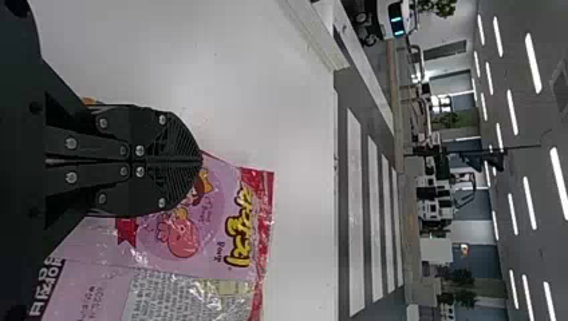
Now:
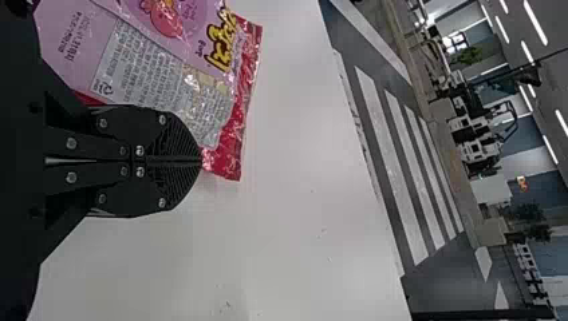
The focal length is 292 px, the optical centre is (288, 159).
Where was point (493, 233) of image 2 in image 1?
[428, 295]
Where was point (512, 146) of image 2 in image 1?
[465, 213]
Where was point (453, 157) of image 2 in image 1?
[412, 211]
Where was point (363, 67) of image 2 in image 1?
[354, 110]
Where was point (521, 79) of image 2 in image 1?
[488, 160]
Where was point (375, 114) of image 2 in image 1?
[353, 157]
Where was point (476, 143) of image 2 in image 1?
[435, 204]
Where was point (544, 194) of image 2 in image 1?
[480, 264]
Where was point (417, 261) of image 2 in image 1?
[352, 311]
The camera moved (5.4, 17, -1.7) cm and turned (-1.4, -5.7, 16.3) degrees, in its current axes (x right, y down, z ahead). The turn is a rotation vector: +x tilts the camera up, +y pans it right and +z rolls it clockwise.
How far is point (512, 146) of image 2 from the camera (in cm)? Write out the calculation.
Match in image 1: (465, 213)
Lens distortion: small
Corrected for the turn = (465, 213) rotated by (1.4, 5.7, -16.3) degrees = (515, 150)
Parallax in y = 150 - 146 = 4 px, too small to triangulate
Depth ≈ 1226.7 cm
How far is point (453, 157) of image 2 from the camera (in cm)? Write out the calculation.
Match in image 1: (412, 211)
Lens distortion: small
Corrected for the turn = (412, 211) rotated by (1.4, 5.7, -16.3) degrees = (456, 163)
Parallax in y = 163 - 157 = 6 px, too small to triangulate
Depth ≈ 673.3 cm
